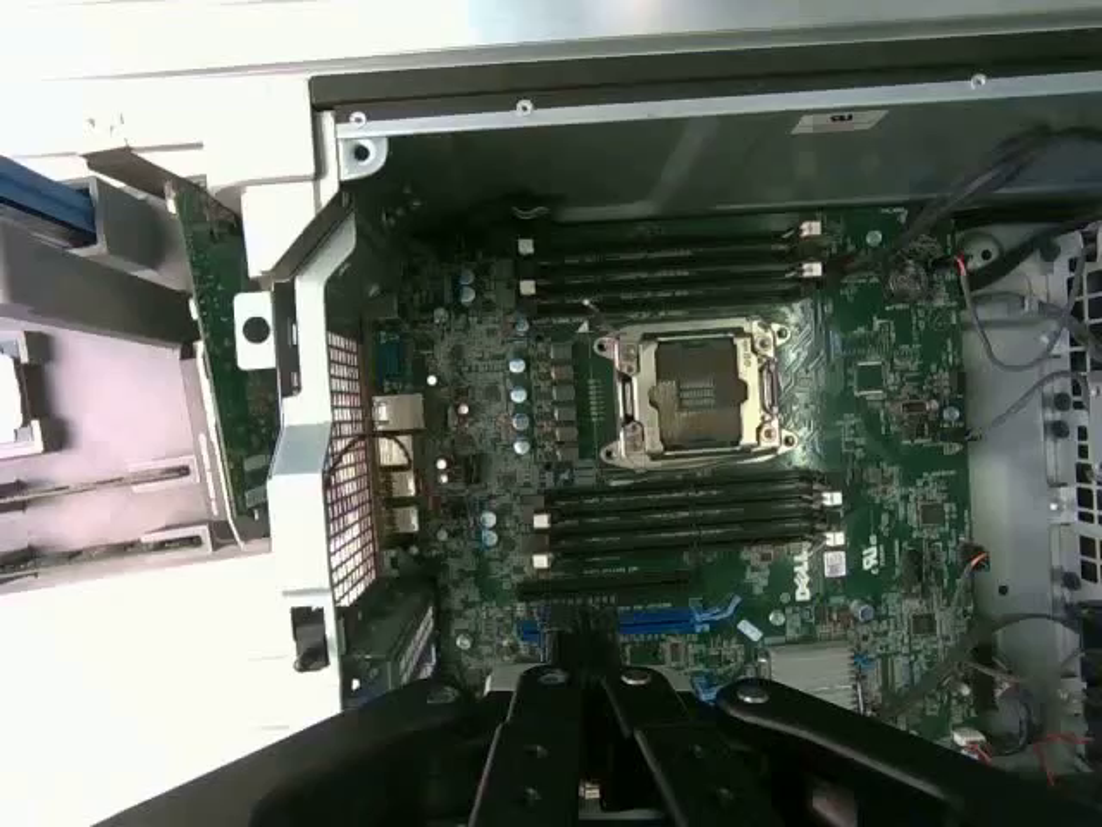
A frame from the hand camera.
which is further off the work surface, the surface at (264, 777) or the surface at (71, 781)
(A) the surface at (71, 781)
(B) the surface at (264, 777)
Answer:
B
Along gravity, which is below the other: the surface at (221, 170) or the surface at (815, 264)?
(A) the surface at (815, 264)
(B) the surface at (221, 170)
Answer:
A
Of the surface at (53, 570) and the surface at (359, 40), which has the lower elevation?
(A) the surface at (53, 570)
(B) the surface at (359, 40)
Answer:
B
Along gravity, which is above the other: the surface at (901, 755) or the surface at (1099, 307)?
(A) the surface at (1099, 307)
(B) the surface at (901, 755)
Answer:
B
